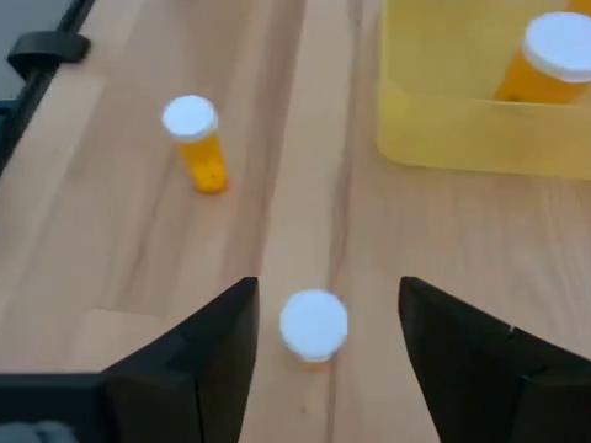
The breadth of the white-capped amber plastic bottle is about 2.6 centimeters.
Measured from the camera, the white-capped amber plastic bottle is 15.2 centimeters away.
